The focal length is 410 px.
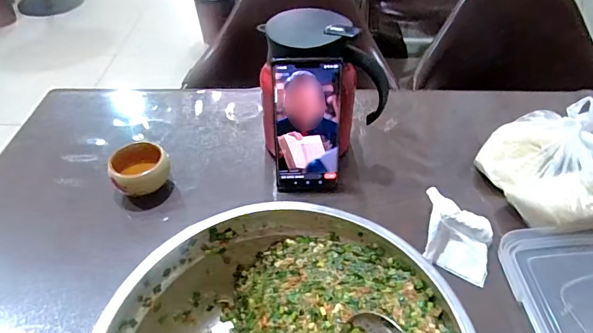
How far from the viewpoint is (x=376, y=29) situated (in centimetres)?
215.0

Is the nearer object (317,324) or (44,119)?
(317,324)

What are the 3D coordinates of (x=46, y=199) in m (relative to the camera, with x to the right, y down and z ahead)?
(-0.299, 0.040, 0.495)

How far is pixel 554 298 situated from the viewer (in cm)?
39.8

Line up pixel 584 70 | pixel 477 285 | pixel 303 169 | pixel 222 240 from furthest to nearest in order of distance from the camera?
pixel 584 70
pixel 303 169
pixel 477 285
pixel 222 240

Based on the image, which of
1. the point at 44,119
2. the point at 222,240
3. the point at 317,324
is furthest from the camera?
the point at 44,119

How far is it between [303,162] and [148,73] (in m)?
1.806

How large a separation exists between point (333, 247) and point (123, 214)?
0.263 m

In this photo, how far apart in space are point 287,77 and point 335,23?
8.5 centimetres

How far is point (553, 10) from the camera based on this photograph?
94.2 centimetres

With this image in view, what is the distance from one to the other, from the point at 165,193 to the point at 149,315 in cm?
19.8

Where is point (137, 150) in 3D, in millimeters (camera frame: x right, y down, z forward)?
(-192, -20, 497)

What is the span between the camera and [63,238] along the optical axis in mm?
461

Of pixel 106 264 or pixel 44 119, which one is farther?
pixel 44 119

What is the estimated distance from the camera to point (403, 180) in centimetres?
53.1

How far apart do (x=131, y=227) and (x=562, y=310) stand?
454 millimetres

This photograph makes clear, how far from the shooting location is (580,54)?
3.026ft

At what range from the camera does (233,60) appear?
946 mm

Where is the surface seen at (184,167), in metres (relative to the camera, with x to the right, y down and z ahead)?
(-0.146, 0.001, 0.536)

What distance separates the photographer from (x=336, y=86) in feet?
1.456

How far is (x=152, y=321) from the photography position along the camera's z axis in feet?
1.109

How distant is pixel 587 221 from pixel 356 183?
0.825 ft

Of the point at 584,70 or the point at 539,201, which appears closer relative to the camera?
the point at 539,201
